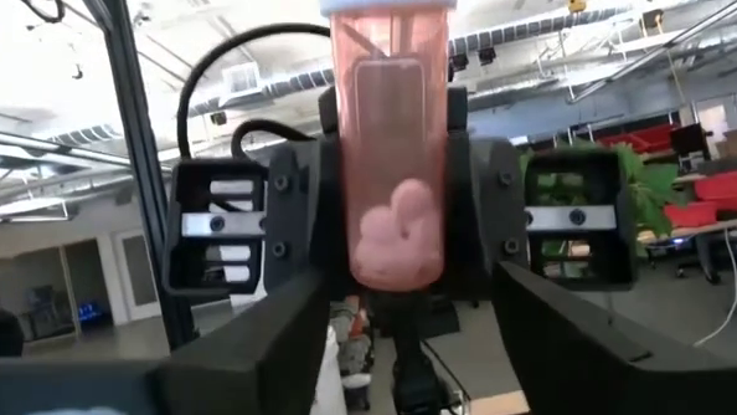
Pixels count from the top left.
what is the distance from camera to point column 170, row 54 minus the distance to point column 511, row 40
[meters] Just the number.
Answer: -0.56
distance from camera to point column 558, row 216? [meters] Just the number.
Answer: 0.16
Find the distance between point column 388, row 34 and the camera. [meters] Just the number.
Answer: 0.09
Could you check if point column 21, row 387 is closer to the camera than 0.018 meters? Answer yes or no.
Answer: no
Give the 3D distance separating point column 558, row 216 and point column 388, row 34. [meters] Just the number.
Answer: 0.11
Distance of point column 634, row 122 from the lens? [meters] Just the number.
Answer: 4.54
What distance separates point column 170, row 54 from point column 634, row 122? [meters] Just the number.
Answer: 4.97
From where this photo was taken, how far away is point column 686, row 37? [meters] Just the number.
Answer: 4.39
